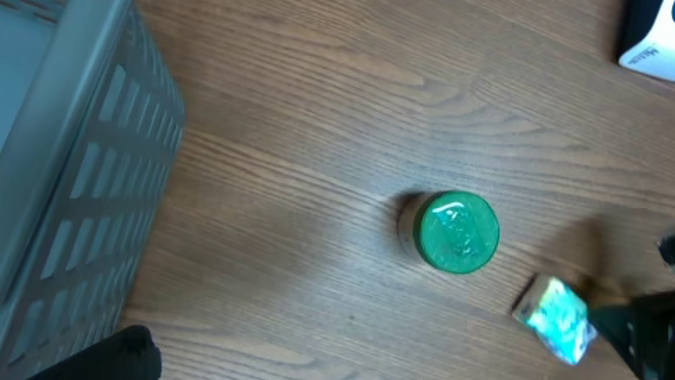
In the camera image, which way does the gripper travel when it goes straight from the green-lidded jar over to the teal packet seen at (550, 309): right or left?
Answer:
right
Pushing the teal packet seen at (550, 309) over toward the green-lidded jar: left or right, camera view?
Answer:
left
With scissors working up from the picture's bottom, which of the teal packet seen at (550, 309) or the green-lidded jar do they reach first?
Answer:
the teal packet
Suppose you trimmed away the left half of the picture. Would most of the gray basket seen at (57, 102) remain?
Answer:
no
